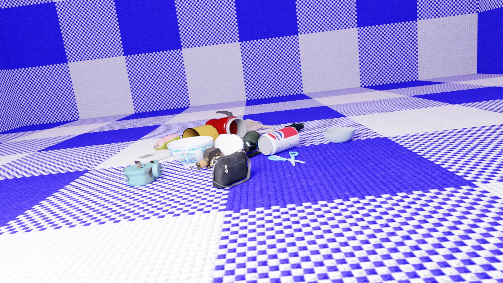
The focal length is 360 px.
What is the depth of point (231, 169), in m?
0.869
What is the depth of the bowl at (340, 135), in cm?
121.1
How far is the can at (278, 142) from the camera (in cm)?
116.5
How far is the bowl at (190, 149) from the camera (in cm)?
113.4
